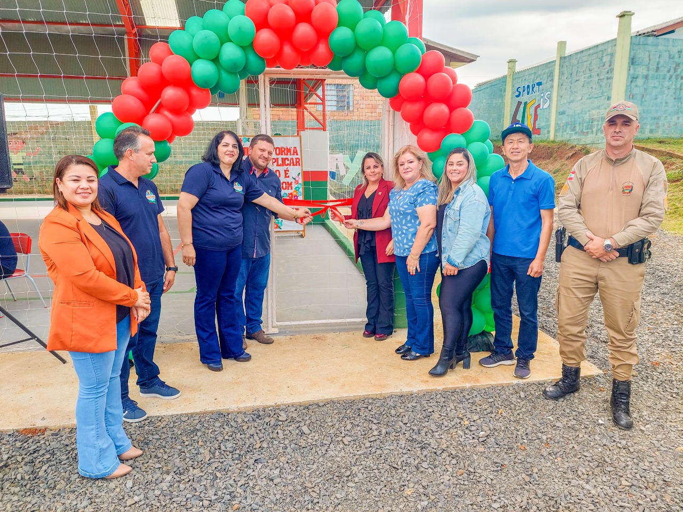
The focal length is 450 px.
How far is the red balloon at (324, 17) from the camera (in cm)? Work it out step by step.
Endpoints: (324, 1), (324, 36)
Physical size ≈ 25.6 cm
Apparent size = 36 − 1 = 35 px
Distance = focal length × physical size / apparent size = 450 × 25.6 / 35 = 329.1 cm
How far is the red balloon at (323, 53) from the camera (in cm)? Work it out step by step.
Endpoints: (321, 38), (321, 66)
Physical size ≈ 22.2 cm
Apparent size = 66 − 38 = 28 px
Distance = focal length × physical size / apparent size = 450 × 22.2 / 28 = 356.8 cm
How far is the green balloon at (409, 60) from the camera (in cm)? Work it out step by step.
Endpoints: (407, 43), (407, 73)
Physical size ≈ 22.8 cm
Apparent size = 73 − 43 = 30 px
Distance = focal length × physical size / apparent size = 450 × 22.8 / 30 = 342.0 cm
